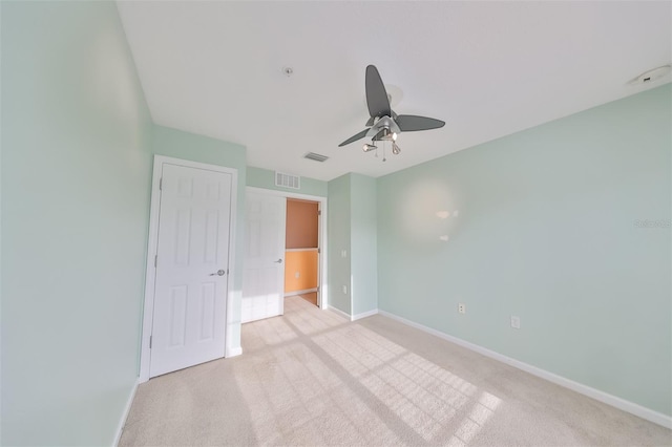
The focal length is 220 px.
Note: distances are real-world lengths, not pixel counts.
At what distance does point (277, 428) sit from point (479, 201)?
2.91m

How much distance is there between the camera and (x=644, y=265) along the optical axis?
66.9 inches

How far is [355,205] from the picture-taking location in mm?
3777

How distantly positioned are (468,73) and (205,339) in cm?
333

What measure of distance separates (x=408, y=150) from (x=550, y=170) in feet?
4.61

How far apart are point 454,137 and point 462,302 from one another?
6.49 feet

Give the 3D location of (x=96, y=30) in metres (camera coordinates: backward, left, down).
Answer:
(-0.96, 1.03, -0.82)

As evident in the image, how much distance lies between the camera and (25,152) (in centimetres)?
60

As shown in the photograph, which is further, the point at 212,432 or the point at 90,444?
the point at 212,432

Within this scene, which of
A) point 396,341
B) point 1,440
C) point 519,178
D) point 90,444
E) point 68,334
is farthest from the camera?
point 396,341

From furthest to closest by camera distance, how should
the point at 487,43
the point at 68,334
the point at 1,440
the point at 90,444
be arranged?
the point at 487,43 → the point at 90,444 → the point at 68,334 → the point at 1,440

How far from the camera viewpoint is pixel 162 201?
2.22 metres

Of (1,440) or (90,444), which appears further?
(90,444)

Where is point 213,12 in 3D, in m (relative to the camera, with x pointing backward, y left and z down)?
(-1.16, 0.63, -1.10)

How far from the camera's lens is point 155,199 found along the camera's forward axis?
2184 millimetres

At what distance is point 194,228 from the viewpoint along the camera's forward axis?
236 cm

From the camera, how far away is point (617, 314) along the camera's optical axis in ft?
5.87

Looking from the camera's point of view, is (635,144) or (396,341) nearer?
(635,144)

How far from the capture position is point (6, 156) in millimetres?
534

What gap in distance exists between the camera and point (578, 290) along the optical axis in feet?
6.47

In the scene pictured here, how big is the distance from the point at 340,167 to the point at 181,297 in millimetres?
2625

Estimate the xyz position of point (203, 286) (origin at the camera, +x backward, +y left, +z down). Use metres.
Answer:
(-2.38, 1.41, 0.67)

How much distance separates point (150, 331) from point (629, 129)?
4.44m
